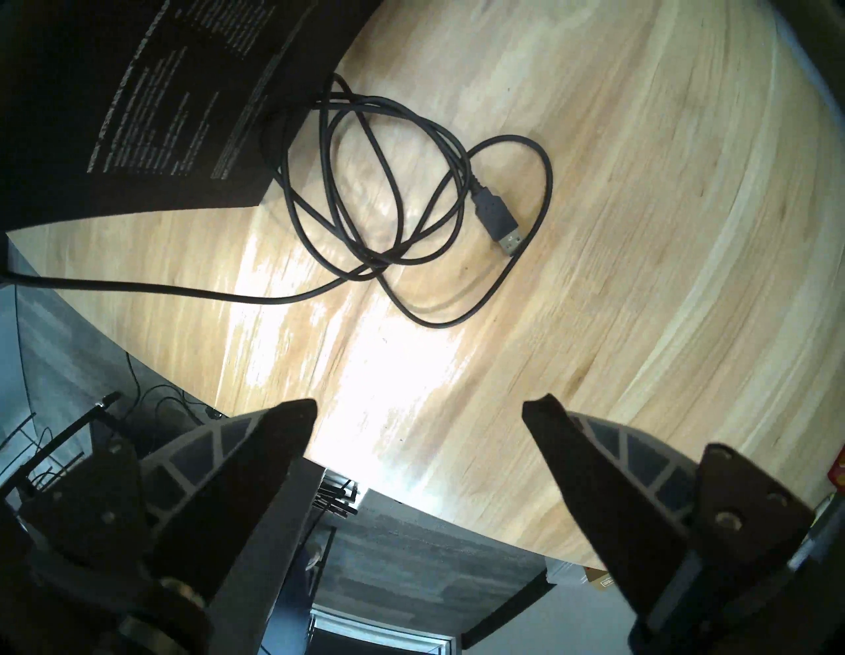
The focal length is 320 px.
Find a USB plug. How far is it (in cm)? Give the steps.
Pixel: (498, 219)
Edges: (470, 179), (517, 250)
Apparent size = sqrt((517 - 470)^2 + (250 - 179)^2) = 85 px
Actual size ≈ 4.6 cm
Distance from the camera = focal length * actual size / apparent size = 320 * 4.6 / 85 = 17.3 cm
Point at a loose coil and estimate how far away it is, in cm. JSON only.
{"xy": [403, 201], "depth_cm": 17.6}
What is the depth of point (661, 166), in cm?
16.3
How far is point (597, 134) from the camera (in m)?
0.160
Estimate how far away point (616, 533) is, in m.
0.063
